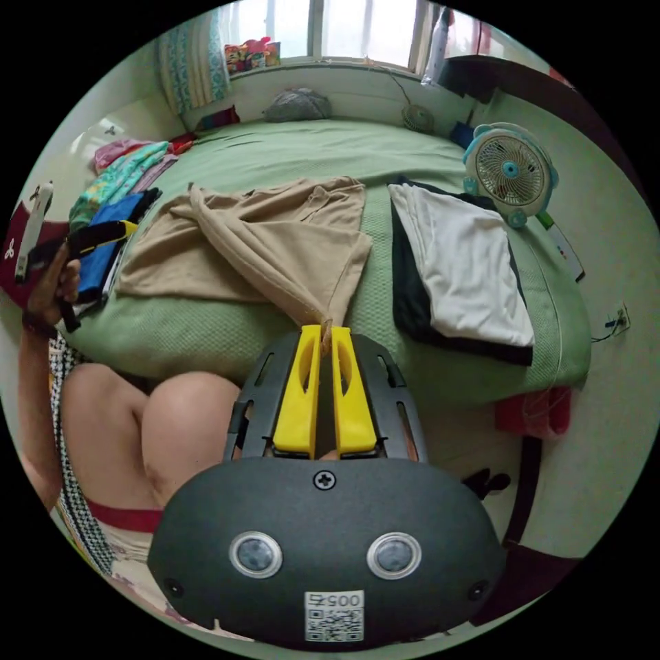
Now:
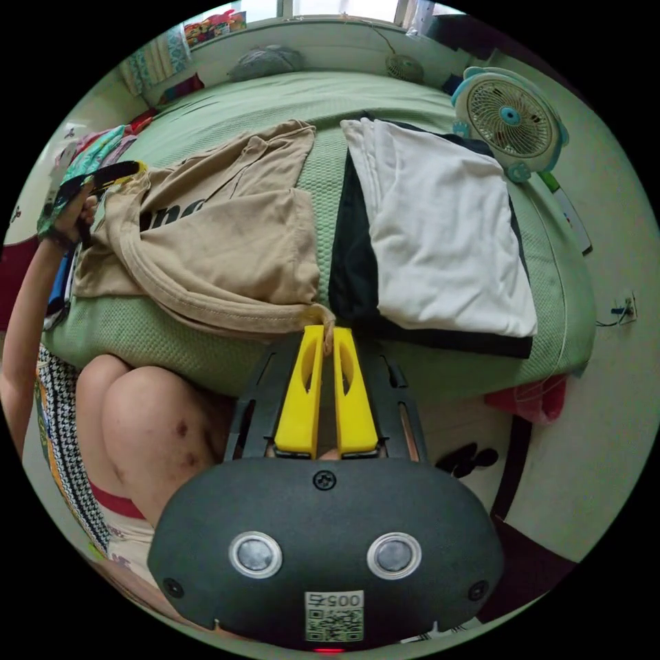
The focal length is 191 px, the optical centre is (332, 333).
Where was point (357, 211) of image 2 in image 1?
[407, 257]
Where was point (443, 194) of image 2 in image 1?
[462, 246]
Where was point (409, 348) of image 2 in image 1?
[447, 354]
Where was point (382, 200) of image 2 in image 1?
[426, 251]
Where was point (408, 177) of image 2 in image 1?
[439, 233]
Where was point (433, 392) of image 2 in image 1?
[462, 393]
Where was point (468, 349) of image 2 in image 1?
[486, 356]
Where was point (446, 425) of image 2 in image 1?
[461, 451]
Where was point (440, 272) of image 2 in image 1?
[465, 300]
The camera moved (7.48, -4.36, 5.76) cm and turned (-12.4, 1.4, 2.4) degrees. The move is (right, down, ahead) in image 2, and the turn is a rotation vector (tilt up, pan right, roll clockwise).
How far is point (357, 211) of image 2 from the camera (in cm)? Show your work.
Match in image 1: (407, 257)
Lens distortion: too large to triangulate
Depth by eye ≈ 17.5 cm
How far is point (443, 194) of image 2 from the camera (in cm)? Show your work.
Match in image 1: (462, 246)
Lens distortion: too large to triangulate
Depth by eye ≈ 16.8 cm
